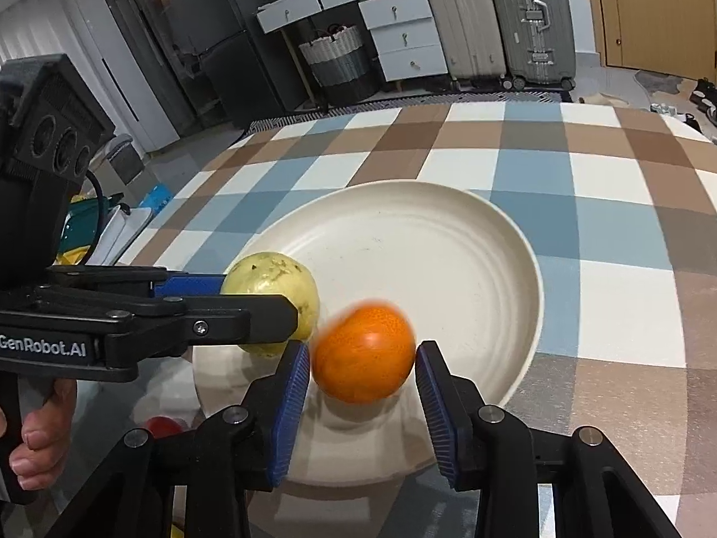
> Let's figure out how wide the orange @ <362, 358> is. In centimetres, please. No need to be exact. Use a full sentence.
A grasp on the orange @ <362, 358> requires a jaw opening of about 4 centimetres.
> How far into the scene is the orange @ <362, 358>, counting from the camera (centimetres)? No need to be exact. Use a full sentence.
The orange @ <362, 358> lies at roughly 11 centimetres from the camera.
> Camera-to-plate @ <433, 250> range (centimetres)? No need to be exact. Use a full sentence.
From where the picture was taken, the plate @ <433, 250> is about 21 centimetres away.
